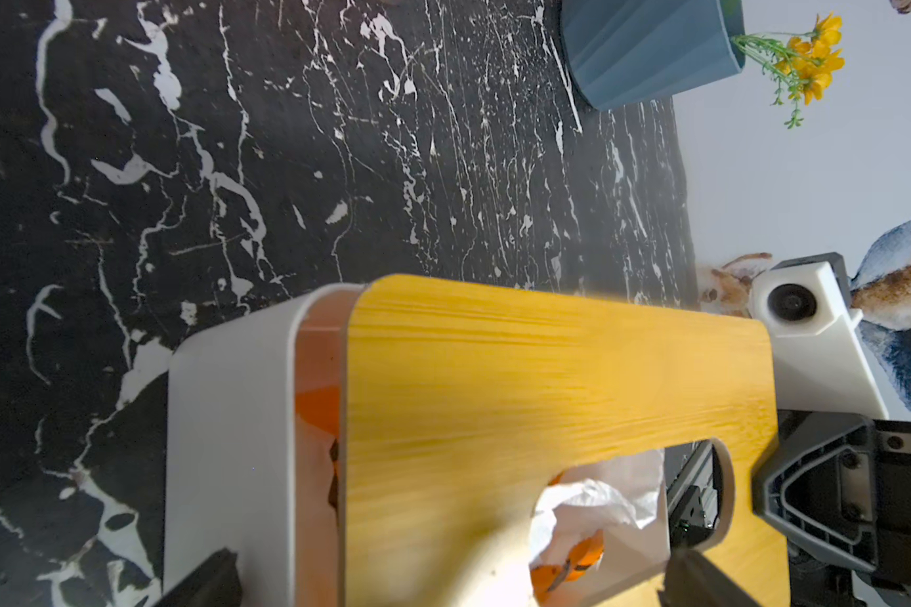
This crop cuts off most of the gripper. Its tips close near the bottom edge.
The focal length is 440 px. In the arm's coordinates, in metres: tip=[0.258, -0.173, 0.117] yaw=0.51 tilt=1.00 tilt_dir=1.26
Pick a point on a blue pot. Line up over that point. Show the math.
Blue pot: pixel (646, 26)
Spot straight below the gripper: (458, 573)
Error right in the picture ≈ 0.247 m
Error up in the picture ≈ 0.296 m
Picture right, in the arm's axes = (cos(yaw), sin(yaw)) = (cos(0.51), sin(0.51)) = (0.873, 0.488)
Picture up, in the arm's axes = (-sin(yaw), cos(yaw)) = (-0.488, 0.873)
Move = error right · picture right + error up · picture up = 0.247 · (0.873, 0.488) + 0.296 · (-0.488, 0.873) = (0.071, 0.379) m
New position = tip + move = (0.258, -0.173) + (0.071, 0.379) = (0.329, 0.206) m
Length of the move = √(0.071² + 0.379²) = 0.386 m
Lined up already (within 0.02 m)? 0.386 ≥ 0.02, so no
